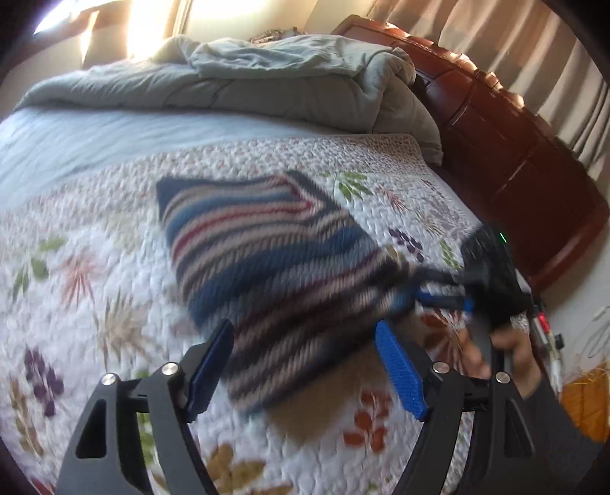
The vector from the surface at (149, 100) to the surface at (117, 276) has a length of 58.7 cm.
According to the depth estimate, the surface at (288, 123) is 59.4 cm from the camera.
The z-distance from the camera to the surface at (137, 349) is 20.7 cm.
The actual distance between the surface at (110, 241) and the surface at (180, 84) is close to 52.2 cm.
